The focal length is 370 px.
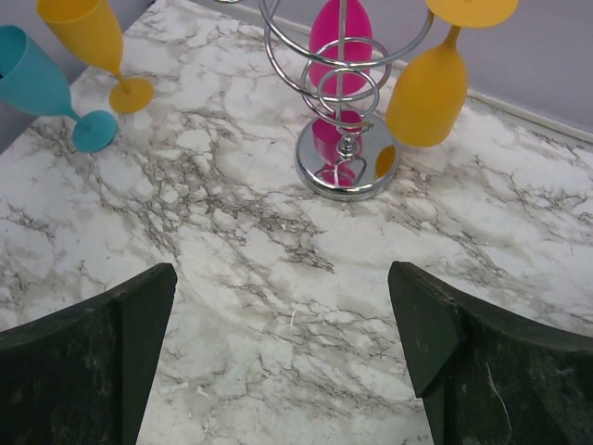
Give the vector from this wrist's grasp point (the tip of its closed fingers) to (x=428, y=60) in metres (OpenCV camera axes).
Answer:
(0.136, -0.180, 0.209)

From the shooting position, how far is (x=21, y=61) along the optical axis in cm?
41.2

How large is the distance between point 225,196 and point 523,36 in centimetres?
44.4

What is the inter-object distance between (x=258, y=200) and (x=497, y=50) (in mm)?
389

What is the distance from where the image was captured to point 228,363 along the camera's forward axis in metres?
0.427

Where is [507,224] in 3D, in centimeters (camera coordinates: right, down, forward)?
(27.1, 0.1, 46.9)

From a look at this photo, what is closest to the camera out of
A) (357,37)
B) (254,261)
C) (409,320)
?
(409,320)

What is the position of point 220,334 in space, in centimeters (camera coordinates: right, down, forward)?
(-9.4, 13.3, 44.1)

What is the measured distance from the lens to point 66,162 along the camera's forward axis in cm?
55.5

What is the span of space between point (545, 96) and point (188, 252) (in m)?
0.545

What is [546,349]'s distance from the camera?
59mm

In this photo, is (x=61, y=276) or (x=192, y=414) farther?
(x=61, y=276)

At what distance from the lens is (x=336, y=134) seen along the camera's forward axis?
513mm

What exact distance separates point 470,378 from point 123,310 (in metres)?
0.092

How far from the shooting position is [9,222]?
0.522 m

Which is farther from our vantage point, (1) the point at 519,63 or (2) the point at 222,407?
(1) the point at 519,63

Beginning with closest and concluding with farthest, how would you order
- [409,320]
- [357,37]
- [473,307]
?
[473,307]
[409,320]
[357,37]

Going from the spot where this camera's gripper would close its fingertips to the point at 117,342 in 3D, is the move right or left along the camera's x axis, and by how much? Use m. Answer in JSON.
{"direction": "left", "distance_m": 0.043}

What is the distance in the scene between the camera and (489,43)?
49.4 cm

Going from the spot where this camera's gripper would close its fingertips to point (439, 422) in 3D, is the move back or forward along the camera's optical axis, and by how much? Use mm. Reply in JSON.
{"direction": "back", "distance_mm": 48}

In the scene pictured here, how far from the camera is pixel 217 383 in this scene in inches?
16.52

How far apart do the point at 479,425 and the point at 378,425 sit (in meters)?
0.359

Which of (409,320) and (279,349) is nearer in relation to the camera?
(409,320)

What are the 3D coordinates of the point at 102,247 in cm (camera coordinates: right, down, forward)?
(-26.8, 3.2, 49.6)

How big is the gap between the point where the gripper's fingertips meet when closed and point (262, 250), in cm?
33.2

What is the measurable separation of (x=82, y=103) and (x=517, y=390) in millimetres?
705

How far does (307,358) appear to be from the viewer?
423 mm
